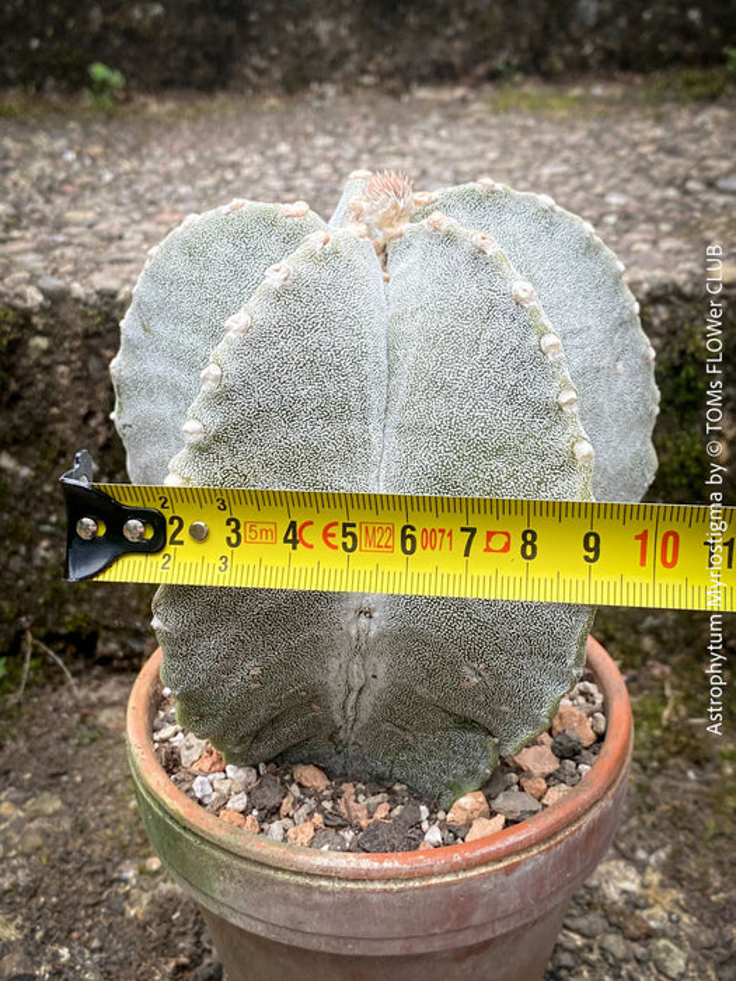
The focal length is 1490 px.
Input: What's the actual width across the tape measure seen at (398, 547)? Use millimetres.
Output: Somewhere near 16 mm.
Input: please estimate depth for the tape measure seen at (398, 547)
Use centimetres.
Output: I'd estimate 25.0 cm.
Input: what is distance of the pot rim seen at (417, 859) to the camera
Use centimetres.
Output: Somewhere near 26.0 cm.
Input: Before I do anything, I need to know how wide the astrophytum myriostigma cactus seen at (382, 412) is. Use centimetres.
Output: Approximately 9.6 cm.
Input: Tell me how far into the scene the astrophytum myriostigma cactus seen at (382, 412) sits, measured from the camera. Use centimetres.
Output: 26.5 cm from the camera.
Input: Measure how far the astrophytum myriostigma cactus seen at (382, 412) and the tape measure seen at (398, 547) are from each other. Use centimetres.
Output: Approximately 2.8 cm.
